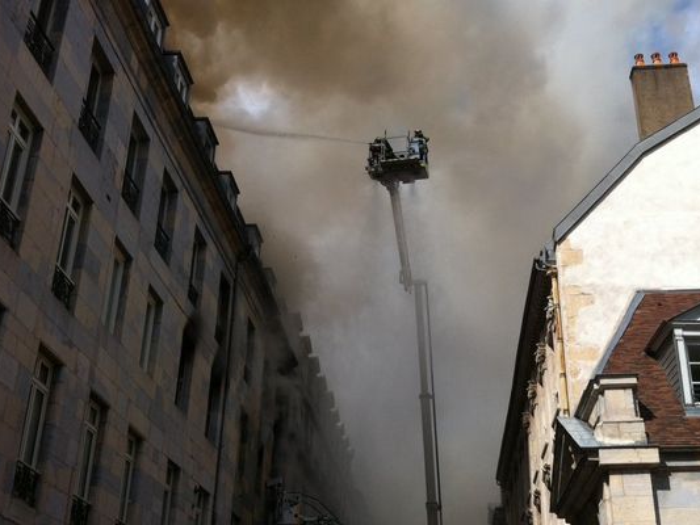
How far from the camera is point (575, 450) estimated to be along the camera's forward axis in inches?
600

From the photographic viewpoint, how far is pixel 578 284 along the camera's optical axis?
19228 millimetres

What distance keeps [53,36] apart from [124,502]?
7873 millimetres

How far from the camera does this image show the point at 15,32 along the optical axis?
40.8ft

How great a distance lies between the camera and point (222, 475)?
21.3 meters

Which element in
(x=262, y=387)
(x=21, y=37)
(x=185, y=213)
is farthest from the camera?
(x=262, y=387)

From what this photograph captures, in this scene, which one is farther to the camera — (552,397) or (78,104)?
(552,397)

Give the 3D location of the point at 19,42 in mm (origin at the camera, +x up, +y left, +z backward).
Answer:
(3019, 4541, -12537)

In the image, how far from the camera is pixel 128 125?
55.0ft

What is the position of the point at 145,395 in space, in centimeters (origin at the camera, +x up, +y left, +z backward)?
(-243, 373, -1659)

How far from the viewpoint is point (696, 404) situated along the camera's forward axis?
15411 millimetres

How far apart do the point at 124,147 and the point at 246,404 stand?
9.86 m

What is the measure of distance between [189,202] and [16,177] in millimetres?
8143

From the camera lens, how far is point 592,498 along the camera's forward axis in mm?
15668

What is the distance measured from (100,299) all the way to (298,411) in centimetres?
1916

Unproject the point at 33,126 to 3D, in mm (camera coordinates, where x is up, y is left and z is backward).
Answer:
(1943, 4523, -13053)

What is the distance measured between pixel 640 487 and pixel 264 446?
582 inches

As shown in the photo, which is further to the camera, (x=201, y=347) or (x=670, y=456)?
(x=201, y=347)

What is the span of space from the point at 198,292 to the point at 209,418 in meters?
3.12

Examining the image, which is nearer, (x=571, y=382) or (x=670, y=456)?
(x=670, y=456)

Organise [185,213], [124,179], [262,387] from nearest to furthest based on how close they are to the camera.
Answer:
1. [124,179]
2. [185,213]
3. [262,387]

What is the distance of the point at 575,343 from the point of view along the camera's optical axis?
18.7 metres

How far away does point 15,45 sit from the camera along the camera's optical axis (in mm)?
12428
